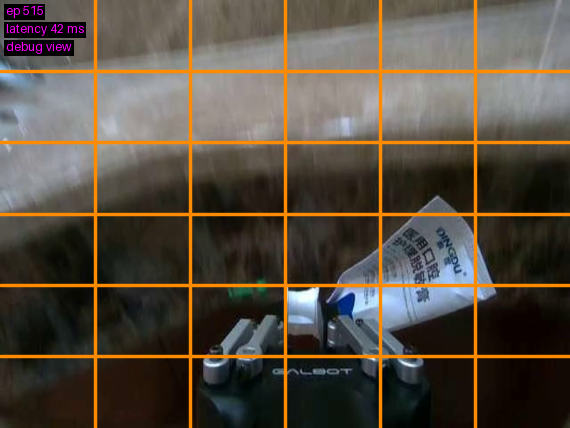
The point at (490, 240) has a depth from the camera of 32.2 centimetres.
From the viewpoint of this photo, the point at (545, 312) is 37.9 centimetres away.
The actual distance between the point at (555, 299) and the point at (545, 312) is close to 2.4 centimetres.
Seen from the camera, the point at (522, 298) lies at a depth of 37.0 centimetres.
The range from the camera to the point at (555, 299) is 36.2 centimetres.
